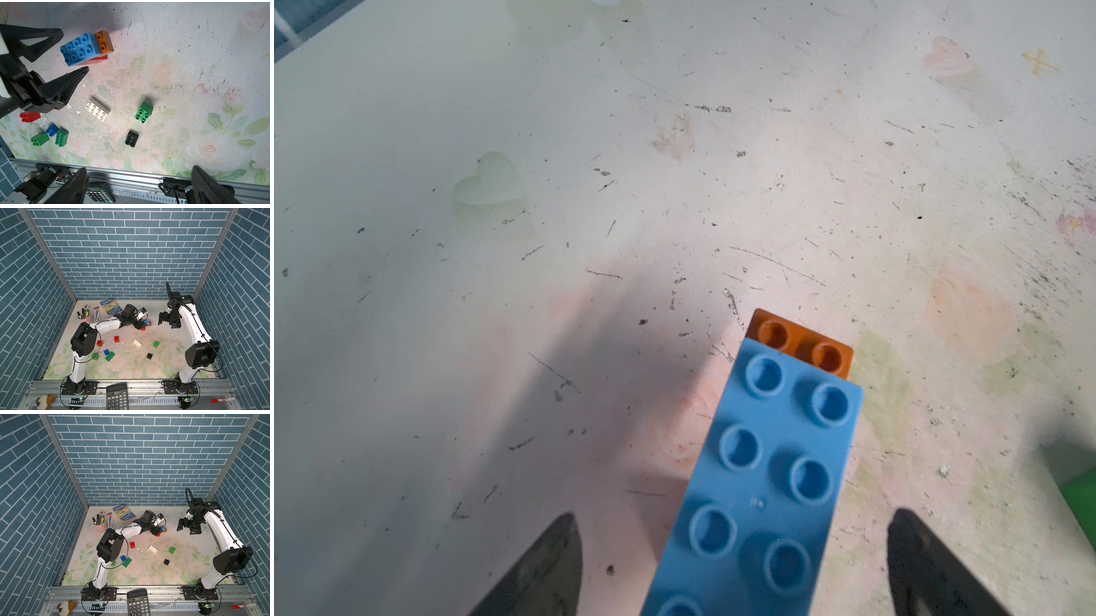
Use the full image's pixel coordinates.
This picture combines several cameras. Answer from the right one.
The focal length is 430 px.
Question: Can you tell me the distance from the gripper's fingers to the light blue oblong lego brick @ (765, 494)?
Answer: 0.5 in

